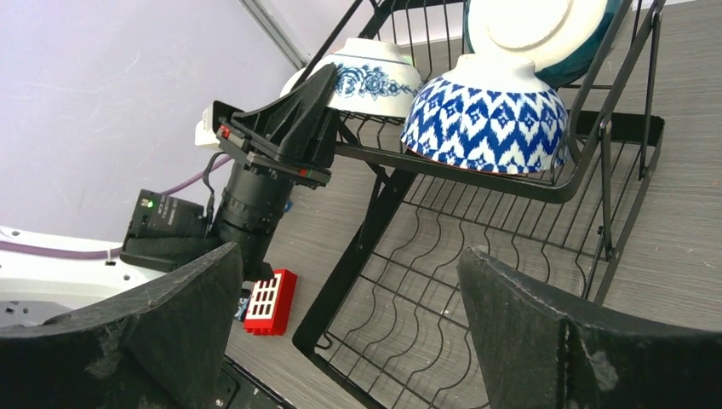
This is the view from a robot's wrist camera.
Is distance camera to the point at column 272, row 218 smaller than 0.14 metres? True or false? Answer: False
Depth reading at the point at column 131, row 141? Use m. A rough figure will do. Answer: 0.76
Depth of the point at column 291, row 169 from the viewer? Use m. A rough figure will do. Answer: 0.30
